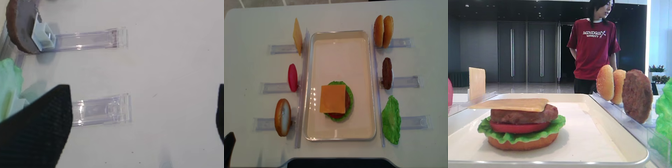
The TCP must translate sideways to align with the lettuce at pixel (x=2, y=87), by 0.16 meters left.
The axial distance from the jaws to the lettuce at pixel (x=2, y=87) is 0.14 meters.
